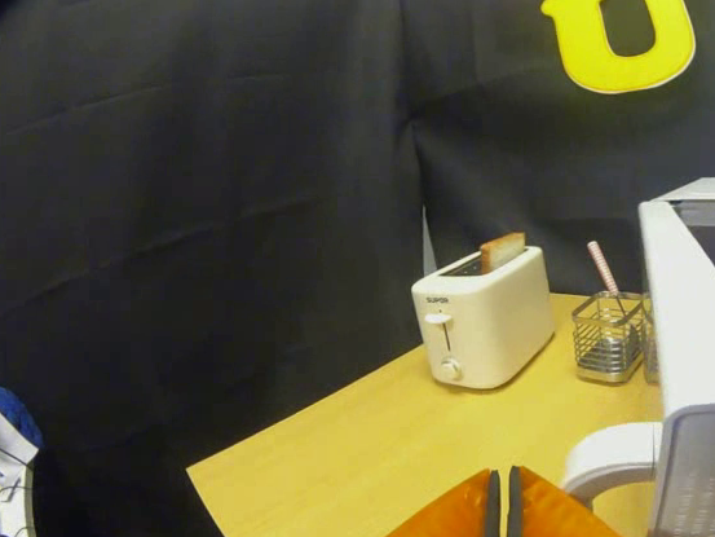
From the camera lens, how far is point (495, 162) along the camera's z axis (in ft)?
2.79

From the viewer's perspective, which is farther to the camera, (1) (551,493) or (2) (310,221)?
(2) (310,221)

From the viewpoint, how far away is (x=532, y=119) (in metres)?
0.75

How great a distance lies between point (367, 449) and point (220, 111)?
78.1cm

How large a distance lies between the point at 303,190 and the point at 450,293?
21.49 inches

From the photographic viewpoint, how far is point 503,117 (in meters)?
0.80

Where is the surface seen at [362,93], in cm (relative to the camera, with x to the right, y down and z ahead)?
(-2.2, -47.9, 95.8)

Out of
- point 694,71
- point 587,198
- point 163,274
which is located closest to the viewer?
point 694,71

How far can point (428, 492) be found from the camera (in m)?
0.36

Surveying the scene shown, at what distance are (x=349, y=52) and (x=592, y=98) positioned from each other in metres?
0.60

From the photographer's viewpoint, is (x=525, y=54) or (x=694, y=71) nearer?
(x=694, y=71)

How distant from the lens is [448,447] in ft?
1.37

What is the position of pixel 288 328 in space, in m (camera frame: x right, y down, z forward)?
(-0.154, 0.141, 0.914)

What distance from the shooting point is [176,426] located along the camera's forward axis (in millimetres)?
801

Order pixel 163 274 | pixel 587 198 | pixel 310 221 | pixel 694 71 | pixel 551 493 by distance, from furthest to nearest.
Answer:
1. pixel 310 221
2. pixel 163 274
3. pixel 587 198
4. pixel 694 71
5. pixel 551 493

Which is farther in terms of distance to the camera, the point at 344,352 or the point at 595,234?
the point at 344,352

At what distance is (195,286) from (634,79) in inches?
36.39

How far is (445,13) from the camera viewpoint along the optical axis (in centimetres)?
85.2

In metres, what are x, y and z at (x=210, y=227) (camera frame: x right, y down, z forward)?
(-0.310, -0.099, 0.837)

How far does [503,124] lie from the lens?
0.81m

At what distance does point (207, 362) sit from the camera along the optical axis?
0.84 meters

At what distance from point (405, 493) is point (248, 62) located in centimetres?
95.5

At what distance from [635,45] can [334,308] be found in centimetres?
86.3
